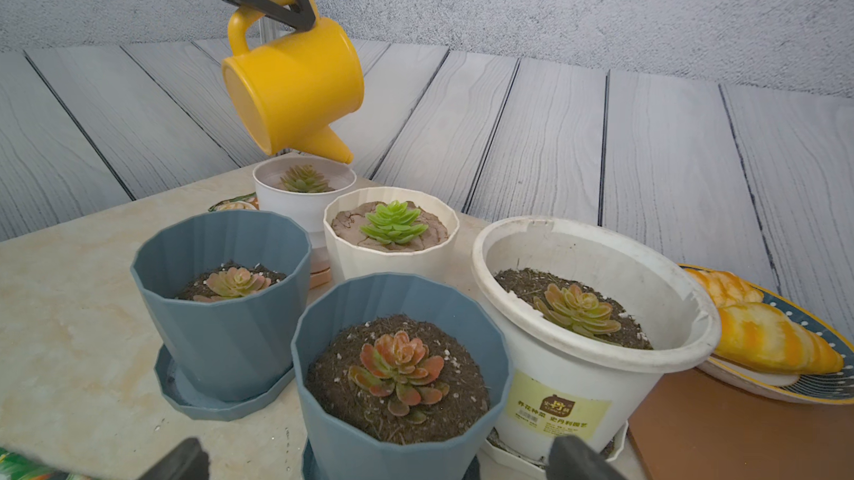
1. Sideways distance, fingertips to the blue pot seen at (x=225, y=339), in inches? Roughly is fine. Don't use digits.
Left: five inches.
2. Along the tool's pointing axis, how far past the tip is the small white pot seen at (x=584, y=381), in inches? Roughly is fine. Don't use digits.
Four inches.
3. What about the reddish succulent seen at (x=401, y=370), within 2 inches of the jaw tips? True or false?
False.
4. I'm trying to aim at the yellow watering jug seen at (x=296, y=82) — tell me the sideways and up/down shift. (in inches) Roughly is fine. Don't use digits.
Left: three inches, up: two inches.
